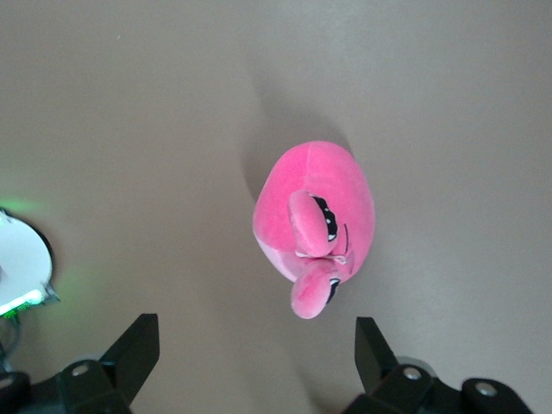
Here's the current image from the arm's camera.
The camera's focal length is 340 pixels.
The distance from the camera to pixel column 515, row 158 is 0.402 meters.
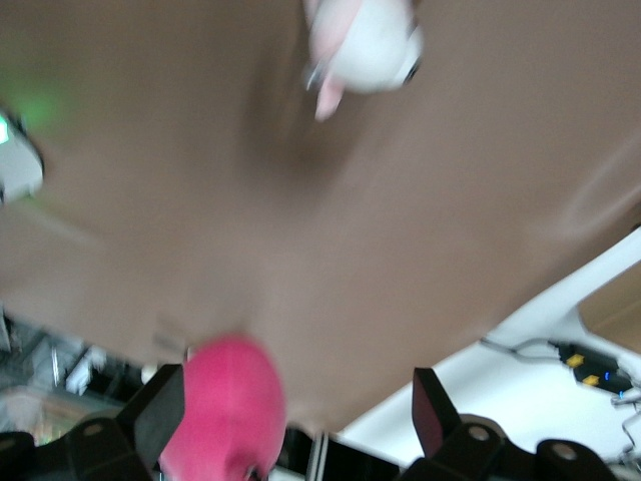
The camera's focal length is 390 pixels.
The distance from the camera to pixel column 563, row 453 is 0.095 meters.
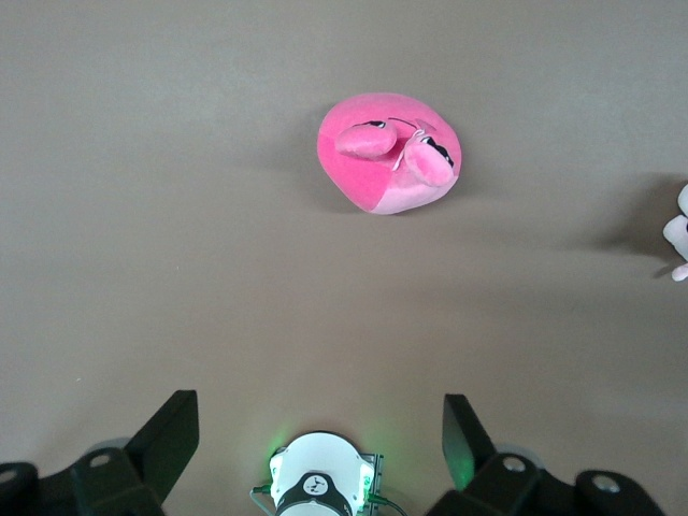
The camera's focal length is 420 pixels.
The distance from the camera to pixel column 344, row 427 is 0.697 meters.
